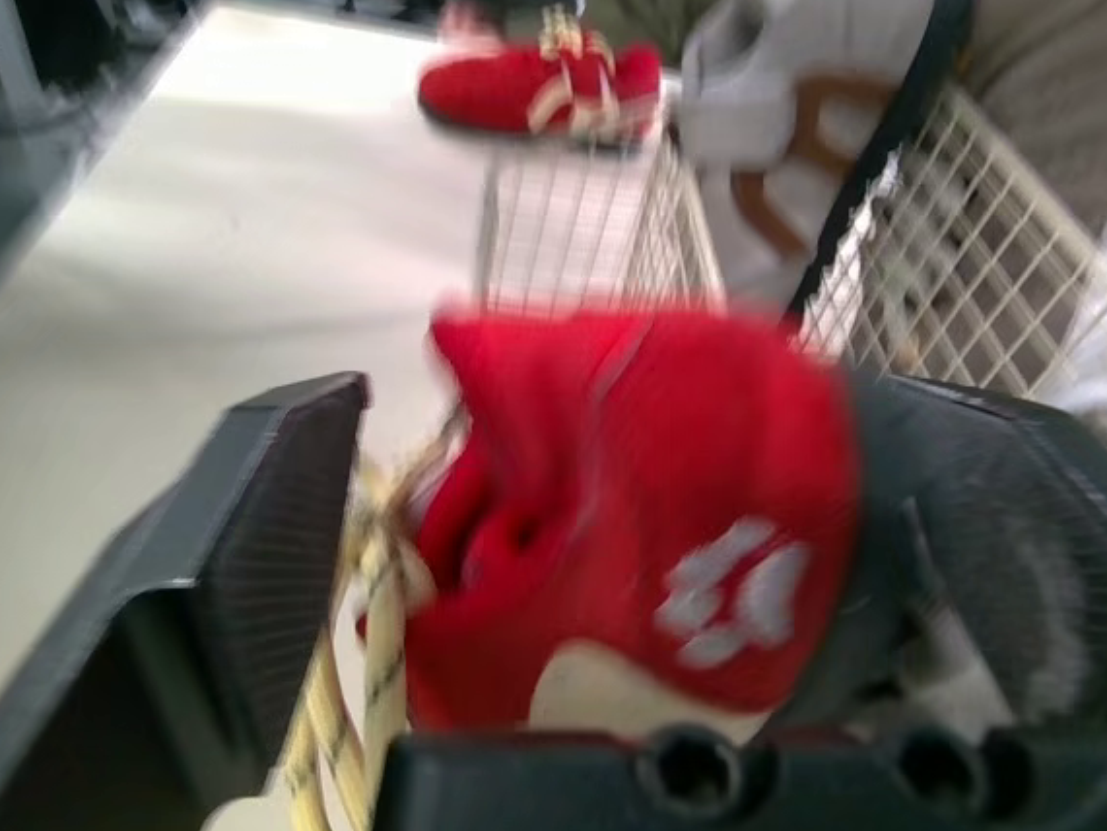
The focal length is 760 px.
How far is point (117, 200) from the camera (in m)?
0.39
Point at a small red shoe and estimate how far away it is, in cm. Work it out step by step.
Pixel: (562, 84)
Edges: (436, 64), (658, 82)
Size in pixels = √((658 - 436)² + (82 - 64)²) = 223 px
Physical size ≈ 15.0 cm
Distance = focal length · physical size / size in pixels = 760 · 15.0 / 223 = 51.1 cm
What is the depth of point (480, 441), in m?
0.10
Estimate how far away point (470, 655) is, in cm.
9.9
